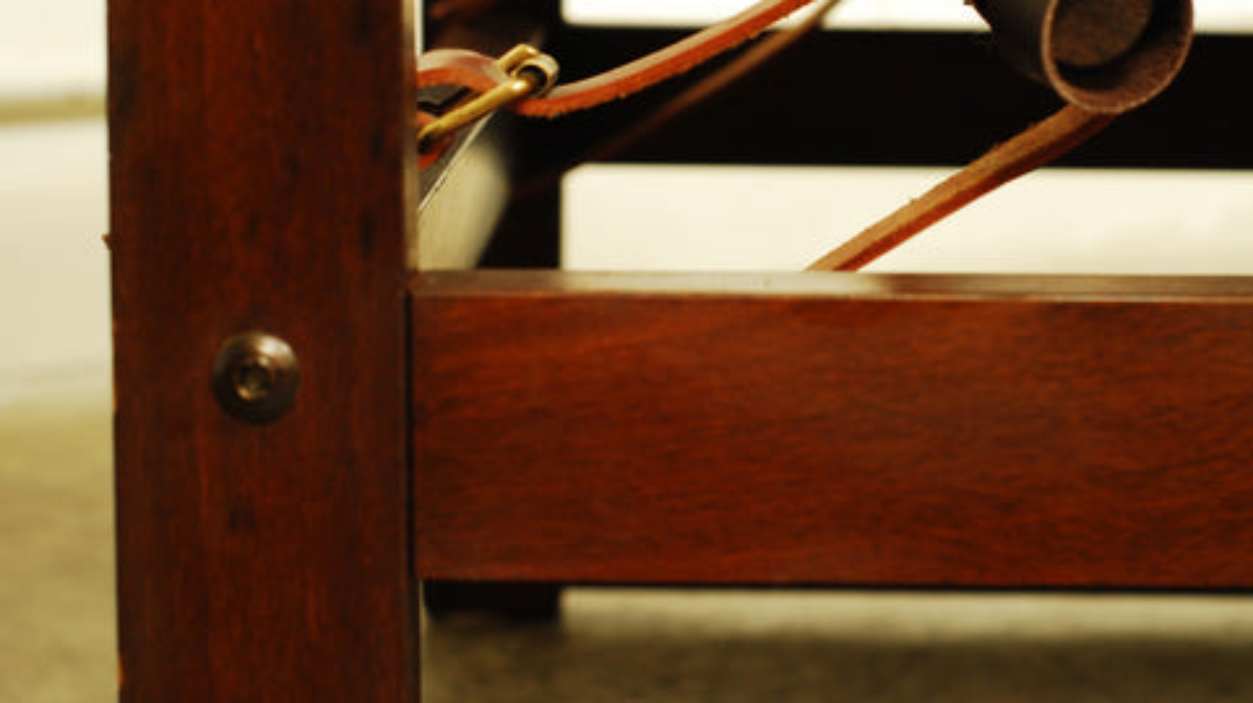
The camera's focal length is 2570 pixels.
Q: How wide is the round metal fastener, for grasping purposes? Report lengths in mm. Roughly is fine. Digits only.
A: 13
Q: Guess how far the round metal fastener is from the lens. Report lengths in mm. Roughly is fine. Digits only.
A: 369
